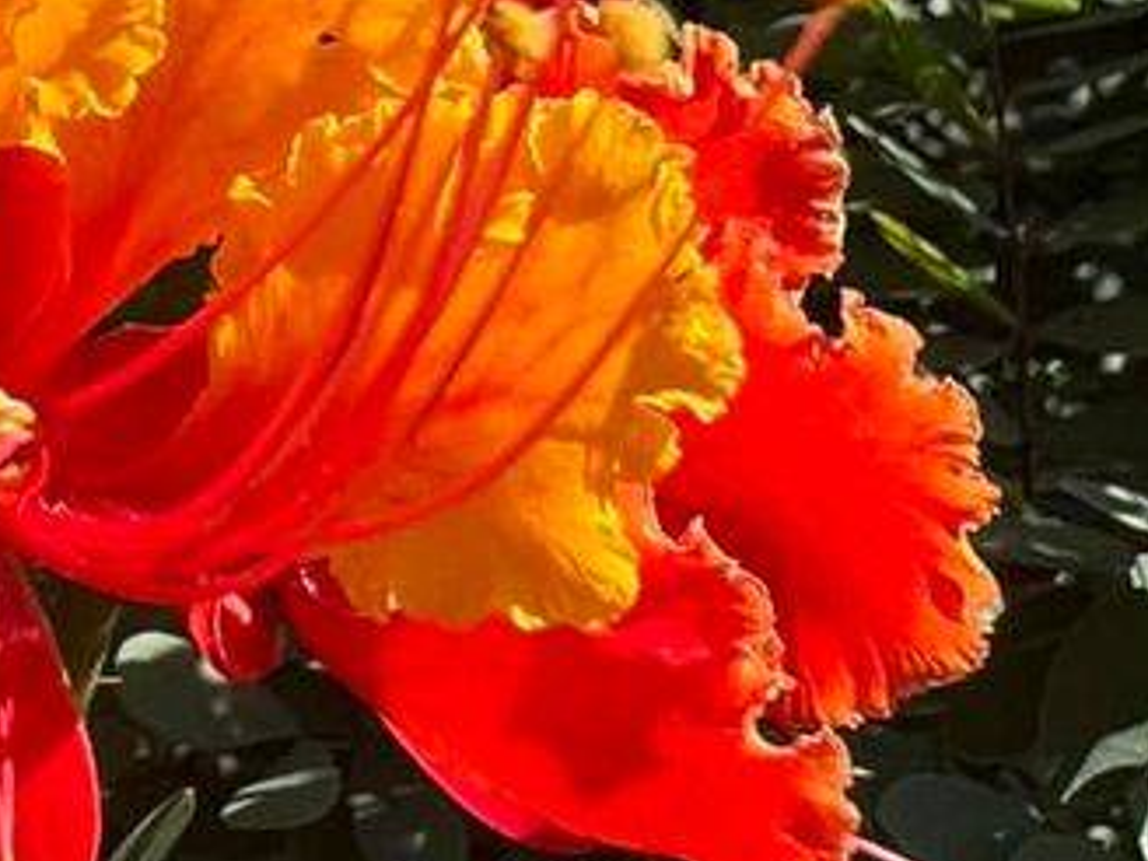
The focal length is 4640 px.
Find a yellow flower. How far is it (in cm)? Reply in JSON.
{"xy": [1, 337], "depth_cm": 19.3}
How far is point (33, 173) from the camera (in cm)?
19.3
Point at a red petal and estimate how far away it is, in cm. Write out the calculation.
Position in the image: (614, 729)
Opposite edges: (292, 617), (845, 799)
Span in pixels = √((845 − 292)² + (799 − 617)²) = 582 px
True span ≈ 2.3 cm
Depth = focal length × true span ÷ span in pixels = 4640 × 2.3 ÷ 582 = 18.3 cm
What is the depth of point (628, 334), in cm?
18.0
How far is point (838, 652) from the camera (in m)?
0.192
